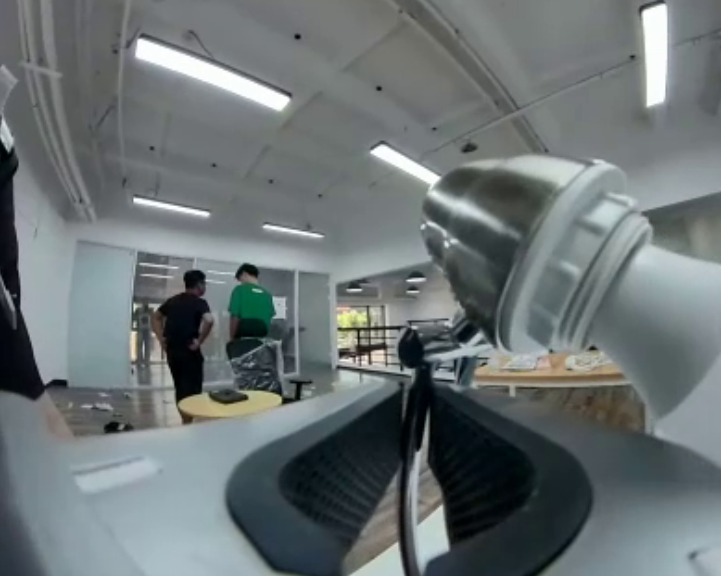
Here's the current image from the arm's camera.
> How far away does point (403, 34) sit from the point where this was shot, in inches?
It's 73.4 in away.
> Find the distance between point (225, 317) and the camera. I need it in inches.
Depth: 213.2 in.
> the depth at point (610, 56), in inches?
That's 55.2 in.
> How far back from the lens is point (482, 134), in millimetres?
The camera is 3081 mm from point (482, 134).
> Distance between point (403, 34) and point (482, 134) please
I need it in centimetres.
My estimate is 178.9 cm.
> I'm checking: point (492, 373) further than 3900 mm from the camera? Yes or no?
no
